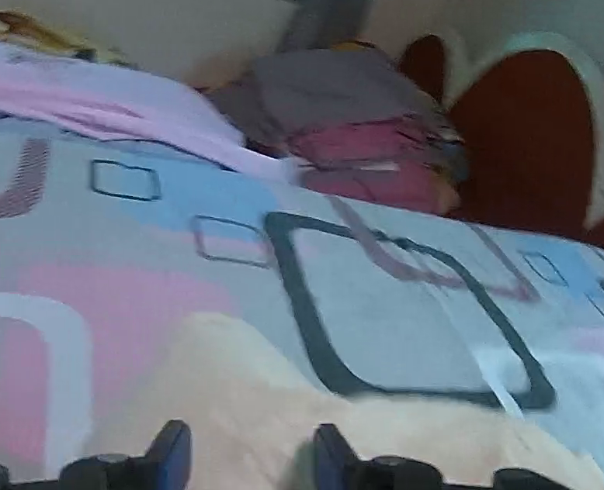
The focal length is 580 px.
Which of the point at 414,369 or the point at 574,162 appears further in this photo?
the point at 574,162

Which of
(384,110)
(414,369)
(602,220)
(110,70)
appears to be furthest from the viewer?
(384,110)

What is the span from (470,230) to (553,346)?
0.753ft

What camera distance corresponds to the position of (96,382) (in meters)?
0.27

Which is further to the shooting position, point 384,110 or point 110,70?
point 384,110

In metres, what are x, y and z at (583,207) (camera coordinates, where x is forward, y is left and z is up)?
(1.330, -0.708, 0.106)

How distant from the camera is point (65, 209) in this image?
410 mm

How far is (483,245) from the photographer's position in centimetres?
70.6

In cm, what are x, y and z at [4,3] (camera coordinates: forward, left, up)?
(143.9, 86.0, 73.9)

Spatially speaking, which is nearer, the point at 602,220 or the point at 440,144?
the point at 602,220

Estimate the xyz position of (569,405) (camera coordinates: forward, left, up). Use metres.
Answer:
(0.459, -0.240, -0.137)

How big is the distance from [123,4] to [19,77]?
1.15 metres

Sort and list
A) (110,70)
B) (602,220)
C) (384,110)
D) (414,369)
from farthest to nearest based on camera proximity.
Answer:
(384,110)
(602,220)
(110,70)
(414,369)

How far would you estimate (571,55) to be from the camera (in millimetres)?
1397

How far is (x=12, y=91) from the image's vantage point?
0.59 meters

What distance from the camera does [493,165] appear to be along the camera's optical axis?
158.4 cm

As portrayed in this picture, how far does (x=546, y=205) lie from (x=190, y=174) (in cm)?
115.2

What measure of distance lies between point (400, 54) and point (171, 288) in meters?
1.84

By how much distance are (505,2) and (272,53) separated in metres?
0.80

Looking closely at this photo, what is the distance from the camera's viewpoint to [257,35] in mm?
1850

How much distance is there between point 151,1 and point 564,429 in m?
1.67

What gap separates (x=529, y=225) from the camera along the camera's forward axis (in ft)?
4.78

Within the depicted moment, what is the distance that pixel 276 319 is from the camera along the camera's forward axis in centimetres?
39.6
